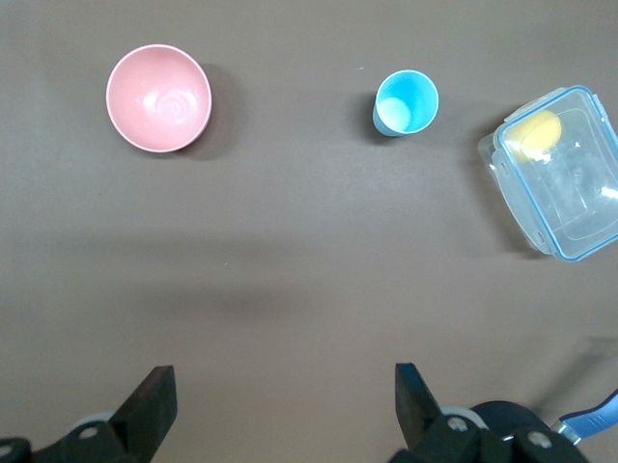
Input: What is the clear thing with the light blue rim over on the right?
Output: It is a clear plastic food container with a lid.
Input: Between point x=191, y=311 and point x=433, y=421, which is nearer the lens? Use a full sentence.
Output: For point x=433, y=421 versus point x=191, y=311, closer to the camera is point x=433, y=421.
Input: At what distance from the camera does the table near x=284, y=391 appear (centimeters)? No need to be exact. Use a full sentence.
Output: The distance from the camera to the table near x=284, y=391 is 57 cm.
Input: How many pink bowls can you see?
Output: There is one pink bowl.
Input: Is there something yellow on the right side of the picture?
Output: Yes, there is.
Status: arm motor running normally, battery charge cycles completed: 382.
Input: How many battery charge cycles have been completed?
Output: The battery has completed 382 charge cycles.
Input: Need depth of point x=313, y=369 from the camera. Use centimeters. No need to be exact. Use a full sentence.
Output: Measured from the camera, point x=313, y=369 is 56 cm away.
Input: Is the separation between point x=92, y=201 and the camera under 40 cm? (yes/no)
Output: No.
